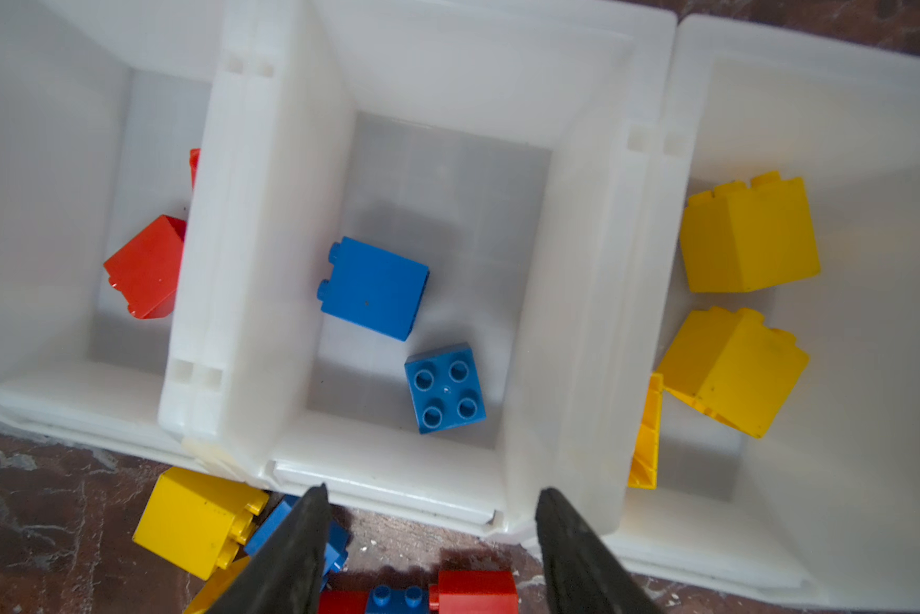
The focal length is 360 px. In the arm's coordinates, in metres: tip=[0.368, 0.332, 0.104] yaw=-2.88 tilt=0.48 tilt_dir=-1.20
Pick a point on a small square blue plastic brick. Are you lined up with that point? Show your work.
Small square blue plastic brick: at (373, 290)
Where the gripper would land: (434, 421)
Offset right in the image ≈ -0.025 m
Offset up in the image ≈ 0.054 m
Image right, in the arm's axes = (cos(yaw), sin(yaw)) = (cos(-2.88), sin(-2.88)) = (-0.966, -0.259)
Image up, in the arm's axes = (-sin(yaw), cos(yaw)) = (0.259, -0.966)
Move = offset right × image right + offset up × image up = -0.025 × (-0.966, -0.259) + 0.054 × (0.259, -0.966) = (0.038, -0.046) m
Goal = tip + move = (0.368, 0.332) + (0.038, -0.046) = (0.406, 0.286) m
Length of the move = √(0.038² + (-0.046)²) = 0.060 m
Lined up (within 0.02 m)? 0.060 ≥ 0.02, so no
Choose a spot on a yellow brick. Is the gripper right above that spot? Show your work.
Yellow brick: at (733, 365)
Where the gripper would land: (434, 421)
Offset right in the image ≈ 0.124 m
Offset up in the image ≈ 0.025 m
Image right, in the arm's axes = (cos(yaw), sin(yaw)) = (cos(-2.88), sin(-2.88)) = (-0.966, -0.259)
Image up, in the arm's axes = (-sin(yaw), cos(yaw)) = (0.259, -0.966)
Move = offset right × image right + offset up × image up = 0.124 × (-0.966, -0.259) + 0.025 × (0.259, -0.966) = (-0.113, -0.056) m
Goal = tip + move = (0.368, 0.332) + (-0.113, -0.056) = (0.255, 0.276) m
Length of the move = √((-0.113)² + (-0.056)²) = 0.126 m
Lined up (within 0.02 m)? 0.126 ≥ 0.02, so no
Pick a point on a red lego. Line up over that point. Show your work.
Red lego: at (145, 264)
Where the gripper would land: (434, 421)
Offset right in the image ≈ -0.139 m
Offset up in the image ≈ 0.068 m
Image right, in the arm's axes = (cos(yaw), sin(yaw)) = (cos(-2.88), sin(-2.88)) = (-0.966, -0.259)
Image up, in the arm's axes = (-sin(yaw), cos(yaw)) = (0.259, -0.966)
Move = offset right × image right + offset up × image up = -0.139 × (-0.966, -0.259) + 0.068 × (0.259, -0.966) = (0.152, -0.030) m
Goal = tip + move = (0.368, 0.332) + (0.152, -0.030) = (0.520, 0.302) m
Length of the move = √(0.152² + (-0.030)²) = 0.155 m
Lined up before moving (within 0.02 m)? 0.155 ≥ 0.02, so no
